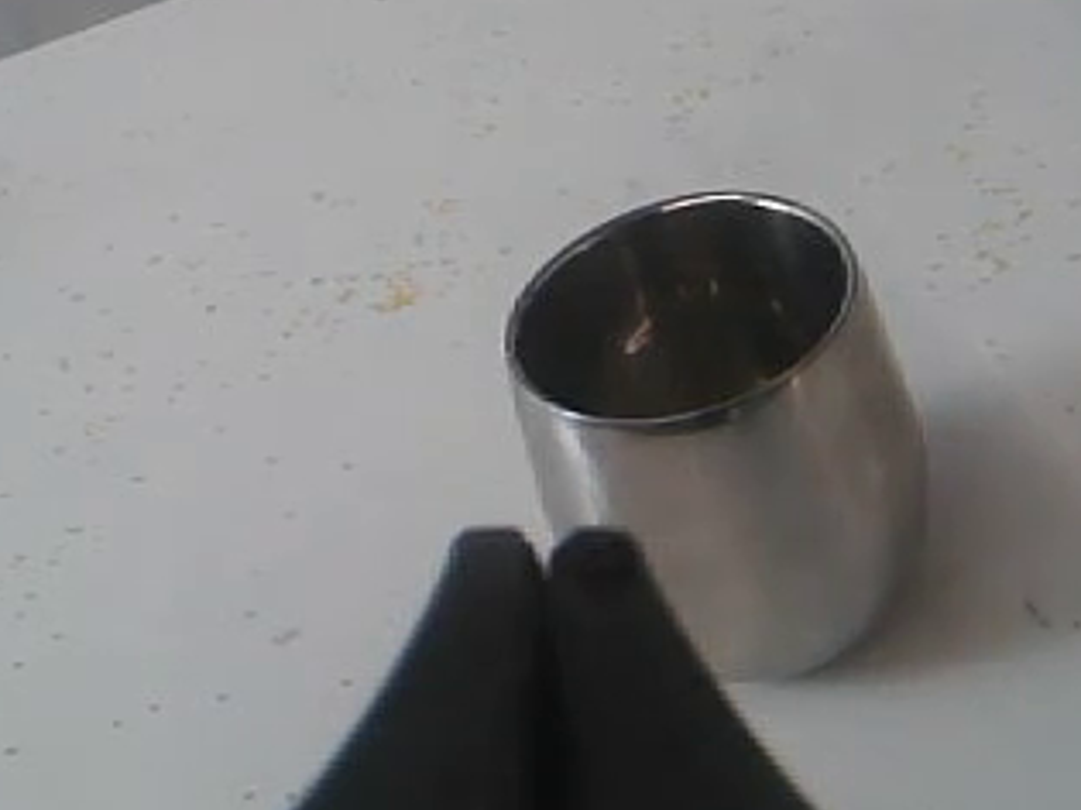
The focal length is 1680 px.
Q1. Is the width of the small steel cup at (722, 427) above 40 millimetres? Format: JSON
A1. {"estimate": true}

